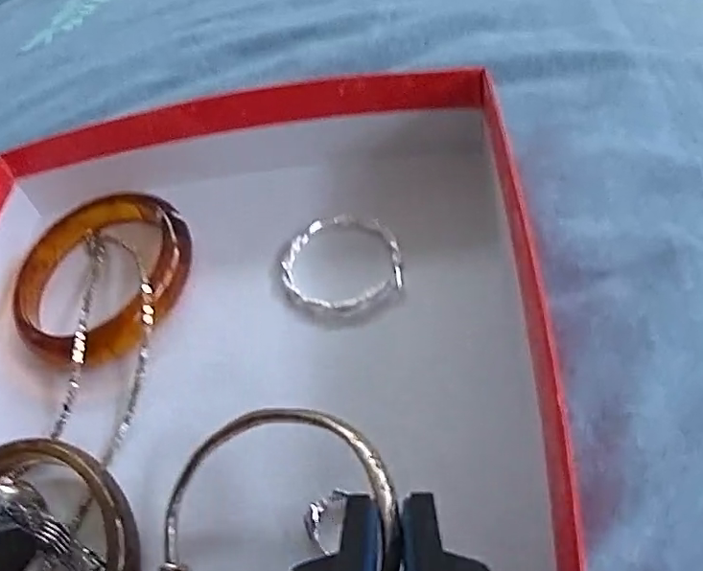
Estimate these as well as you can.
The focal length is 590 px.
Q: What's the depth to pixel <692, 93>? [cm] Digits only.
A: 23.7
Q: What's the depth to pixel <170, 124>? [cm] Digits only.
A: 21.4
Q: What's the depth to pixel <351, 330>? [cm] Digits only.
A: 18.0
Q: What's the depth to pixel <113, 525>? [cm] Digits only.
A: 14.5
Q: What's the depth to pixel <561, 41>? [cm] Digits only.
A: 26.5
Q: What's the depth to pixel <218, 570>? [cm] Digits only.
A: 14.0
